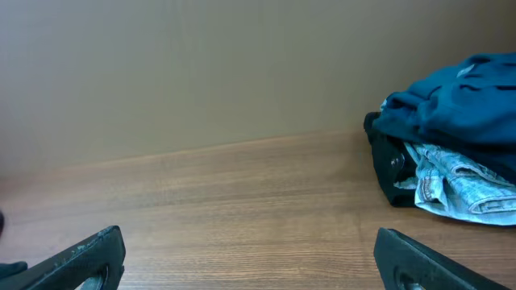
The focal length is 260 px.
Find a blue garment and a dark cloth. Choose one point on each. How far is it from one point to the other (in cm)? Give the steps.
Blue garment: pixel (463, 192), depth ≈ 28.7 cm
Dark cloth: pixel (393, 162), depth ≈ 38.0 cm
Gap in the image plane ≈ 4.0 cm
Depth gap = 38.0 − 28.7 = 9.3 cm
Straight-line distance = √(gap in the image plane² + depth gap²) = √(4.0² + 9.3²) = 10.1 cm
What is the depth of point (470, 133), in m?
0.28
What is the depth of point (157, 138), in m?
0.67
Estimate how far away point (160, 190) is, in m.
0.52
